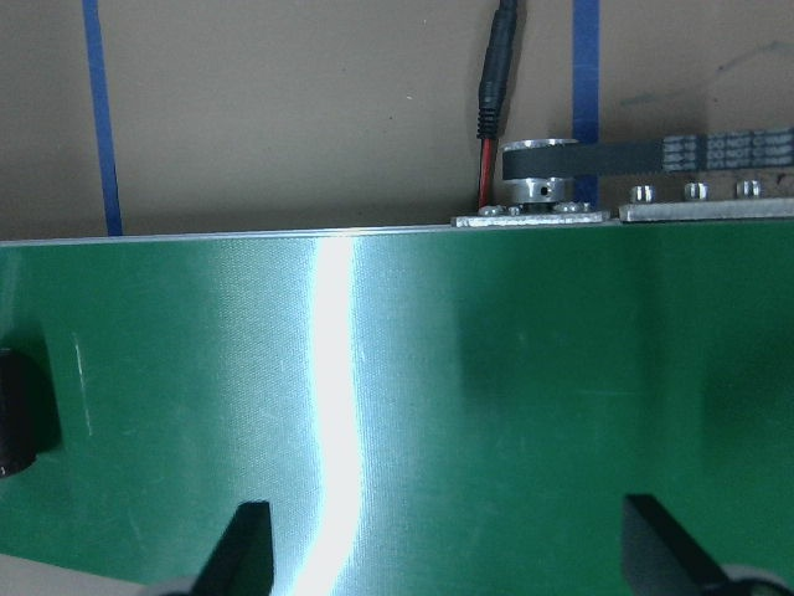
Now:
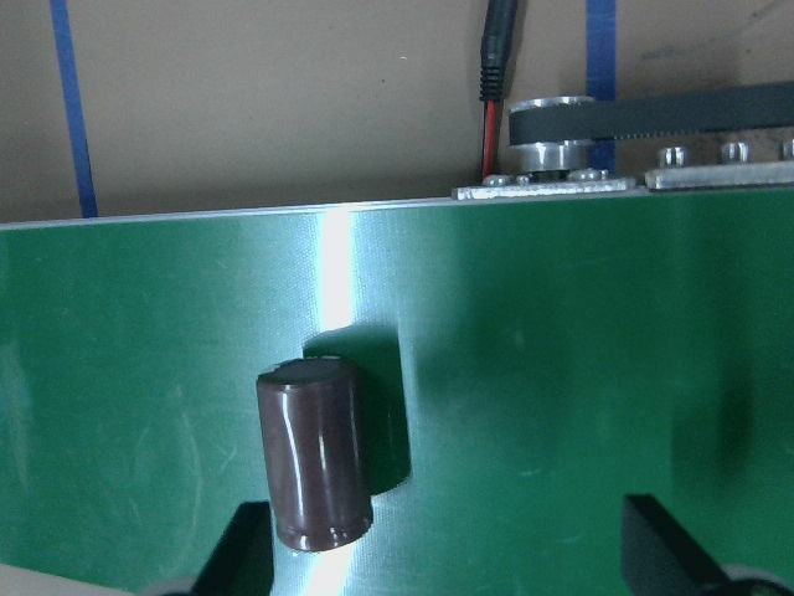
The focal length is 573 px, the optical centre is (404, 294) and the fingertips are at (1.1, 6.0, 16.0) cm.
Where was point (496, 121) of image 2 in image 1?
[492, 156]
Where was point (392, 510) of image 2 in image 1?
[390, 501]
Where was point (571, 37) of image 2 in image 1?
[559, 84]
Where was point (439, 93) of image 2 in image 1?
[441, 130]
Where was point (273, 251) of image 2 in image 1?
[284, 271]
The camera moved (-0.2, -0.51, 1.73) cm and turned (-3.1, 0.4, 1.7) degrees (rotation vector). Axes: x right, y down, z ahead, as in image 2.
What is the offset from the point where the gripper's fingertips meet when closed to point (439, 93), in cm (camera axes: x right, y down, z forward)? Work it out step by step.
In image 1: (441, 130)
Lens distortion: small
With the camera's turn undone = (441, 130) rotated by (3.1, -0.4, -1.7) degrees = (432, 95)
Parallax in x = 432 − 439 = -7 px, too small to triangulate
Depth by eye ≈ 22.3 cm
Right of the camera = (x − centre x) × depth ÷ focal length = (439 − 404) × 22.3 ÷ 573 = 1.4 cm
Down from the camera = (y − centre y) × depth ÷ focal length = (93 − 294) × 22.3 ÷ 573 = -7.8 cm
From the fingertips = (right, down, depth) − fingertips = (1.4, -7.8, 22.3) − (1.1, 6.0, 16.0) = (0.3, -13.8, 6.3) cm
Between the fingers? no
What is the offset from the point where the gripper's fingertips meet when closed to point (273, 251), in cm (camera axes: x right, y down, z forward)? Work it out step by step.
In image 1: (284, 271)
Lens distortion: small
With the camera's turn undone = (284, 271) rotated by (3.1, -0.4, -1.7) degrees = (278, 243)
Parallax in y = 243 − 251 = -8 px, too small to triangulate
Depth by eye ≈ 18.6 cm
Right of the camera = (x − centre x) × depth ÷ focal length = (273 − 404) × 18.6 ÷ 573 = -4.3 cm
Down from the camera = (y − centre y) × depth ÷ focal length = (251 − 294) × 18.6 ÷ 573 = -1.4 cm
From the fingertips = (right, down, depth) − fingertips = (-4.3, -1.4, 18.6) − (1.1, 6.0, 16.0) = (-5.4, -7.4, 2.6) cm
Between the fingers? no
